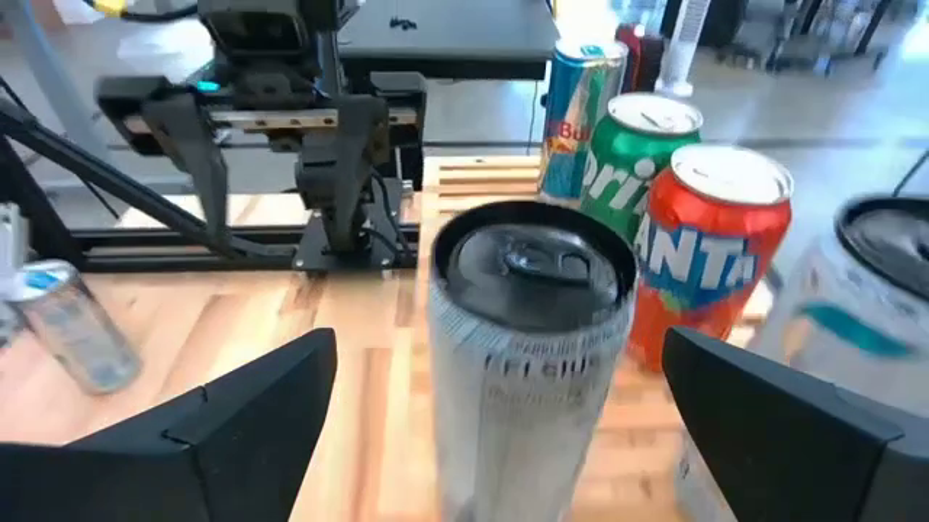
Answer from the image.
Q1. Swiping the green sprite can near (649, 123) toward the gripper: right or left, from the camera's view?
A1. left

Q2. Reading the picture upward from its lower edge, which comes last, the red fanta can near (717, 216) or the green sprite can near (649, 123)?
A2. the green sprite can

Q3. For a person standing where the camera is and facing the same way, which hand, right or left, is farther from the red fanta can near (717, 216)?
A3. left

